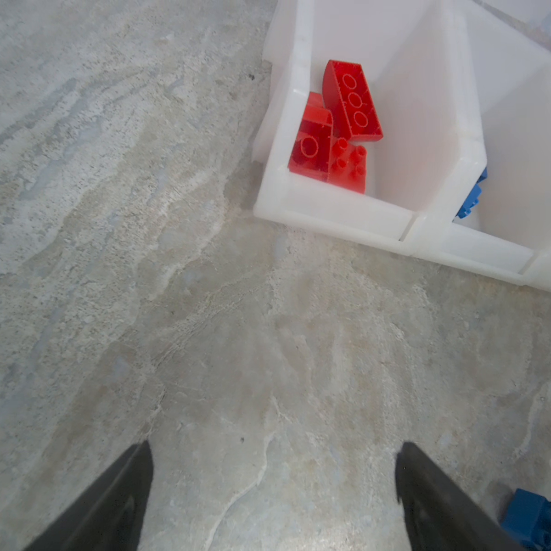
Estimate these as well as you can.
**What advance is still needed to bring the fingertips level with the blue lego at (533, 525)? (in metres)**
around 0.06 m

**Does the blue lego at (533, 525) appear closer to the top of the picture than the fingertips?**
no

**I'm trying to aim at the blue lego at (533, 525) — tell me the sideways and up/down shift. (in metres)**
0.18 m to the right and 0.15 m down

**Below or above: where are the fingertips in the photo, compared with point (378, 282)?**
below

